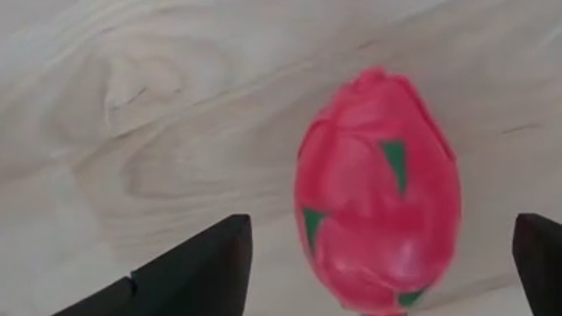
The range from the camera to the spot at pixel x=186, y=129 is 17.4 cm.
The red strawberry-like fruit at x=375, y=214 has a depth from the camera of 11.7 cm.
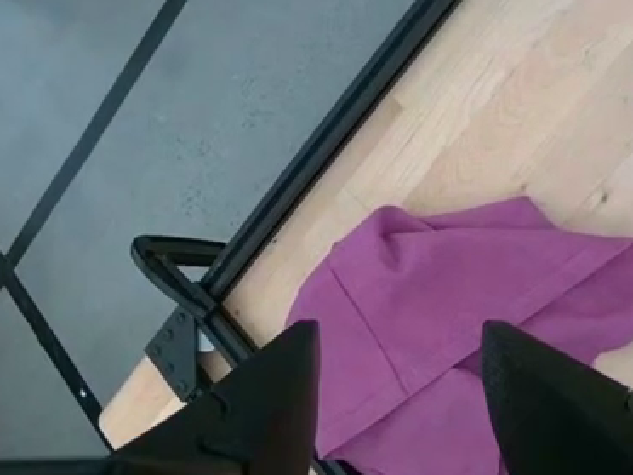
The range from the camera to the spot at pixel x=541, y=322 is 33.5 cm.
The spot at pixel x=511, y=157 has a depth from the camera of 37.1 cm.
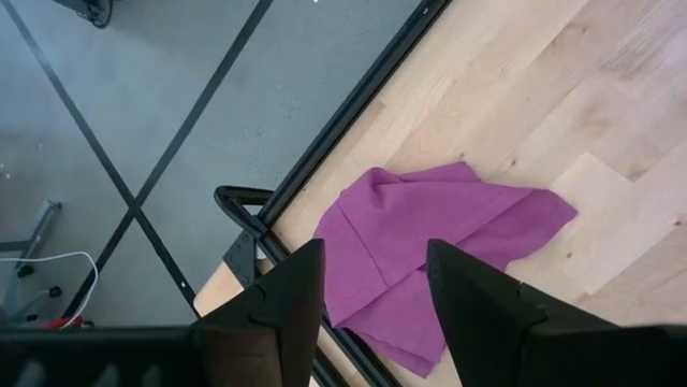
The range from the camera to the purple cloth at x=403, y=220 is 36.2 cm.
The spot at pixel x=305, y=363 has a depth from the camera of 7.9 cm.
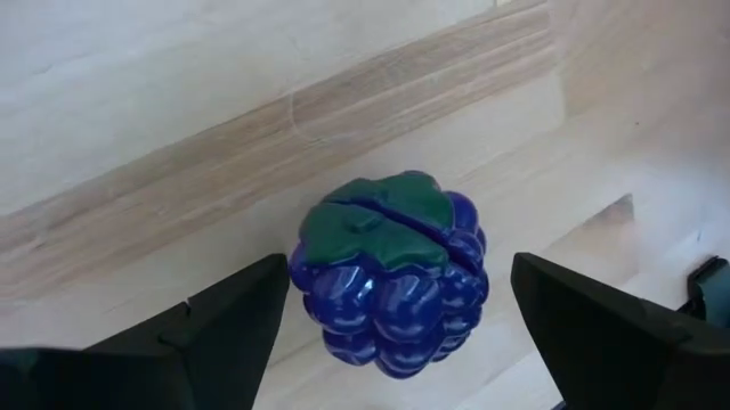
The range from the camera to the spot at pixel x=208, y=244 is 10.0 cm.
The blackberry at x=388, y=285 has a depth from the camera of 8.1 cm.
